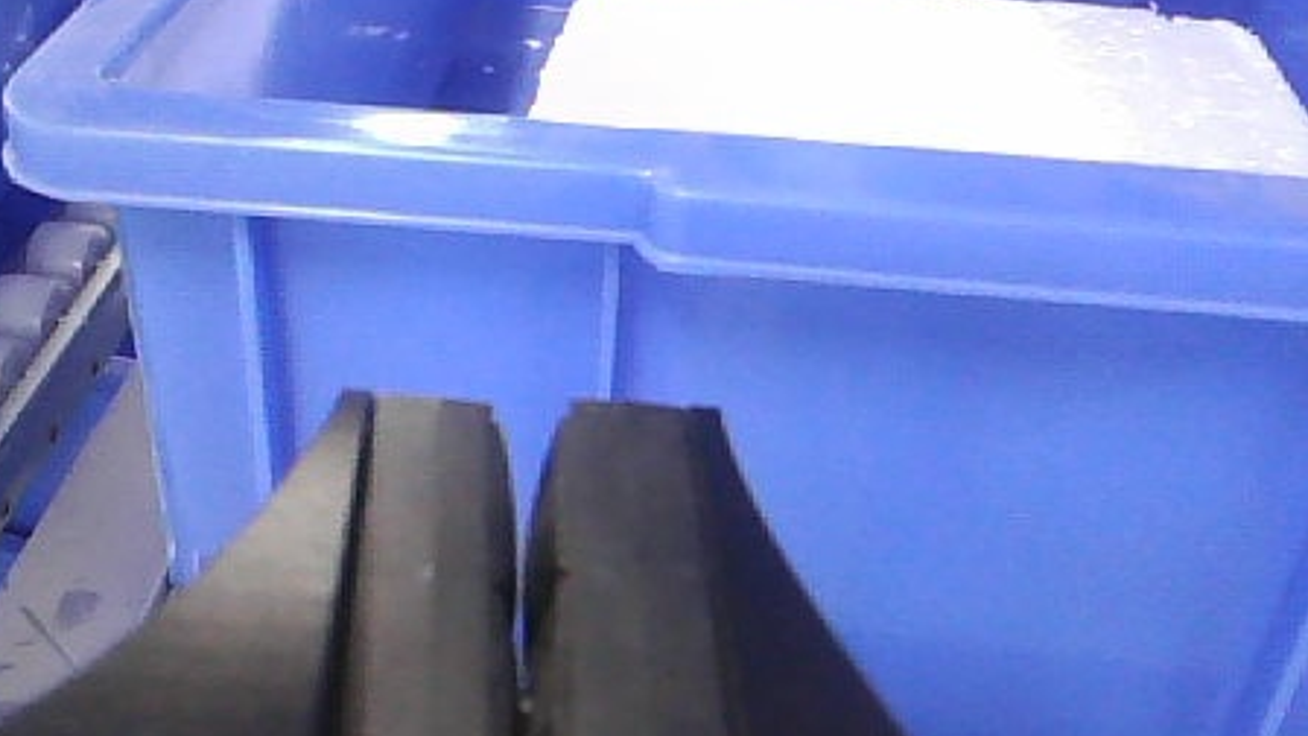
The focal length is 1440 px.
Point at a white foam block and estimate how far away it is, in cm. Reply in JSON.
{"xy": [664, 48], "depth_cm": 51.0}
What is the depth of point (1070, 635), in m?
0.292
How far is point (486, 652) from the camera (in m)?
0.087
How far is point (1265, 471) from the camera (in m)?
0.265
